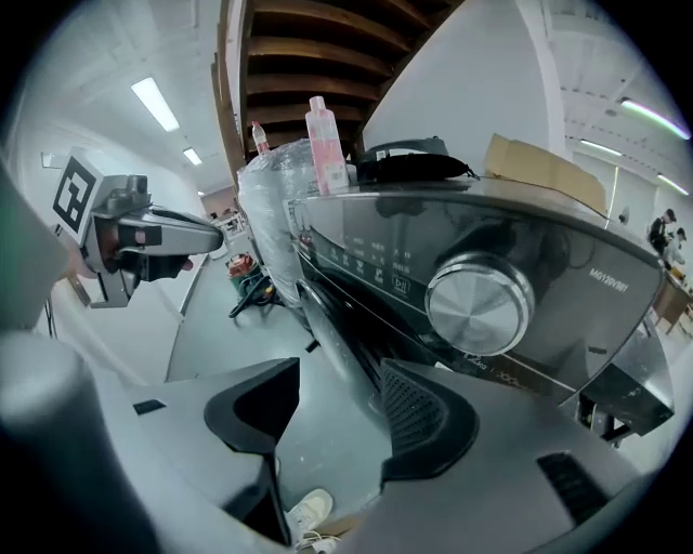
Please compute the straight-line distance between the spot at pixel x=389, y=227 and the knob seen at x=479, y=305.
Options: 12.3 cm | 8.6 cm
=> 8.6 cm
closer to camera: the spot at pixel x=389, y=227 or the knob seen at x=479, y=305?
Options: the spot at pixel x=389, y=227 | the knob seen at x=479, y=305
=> the knob seen at x=479, y=305
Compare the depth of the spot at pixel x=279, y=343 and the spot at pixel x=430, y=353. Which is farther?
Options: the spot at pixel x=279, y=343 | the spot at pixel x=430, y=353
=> the spot at pixel x=279, y=343
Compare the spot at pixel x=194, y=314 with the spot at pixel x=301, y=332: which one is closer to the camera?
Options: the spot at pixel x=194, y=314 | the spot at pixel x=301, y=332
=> the spot at pixel x=301, y=332
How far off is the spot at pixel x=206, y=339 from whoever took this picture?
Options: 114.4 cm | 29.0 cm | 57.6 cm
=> 114.4 cm
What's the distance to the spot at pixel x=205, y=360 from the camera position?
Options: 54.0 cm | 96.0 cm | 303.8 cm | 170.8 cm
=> 96.0 cm
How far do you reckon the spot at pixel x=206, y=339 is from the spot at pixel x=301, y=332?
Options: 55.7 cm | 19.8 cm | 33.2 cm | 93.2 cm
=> 93.2 cm
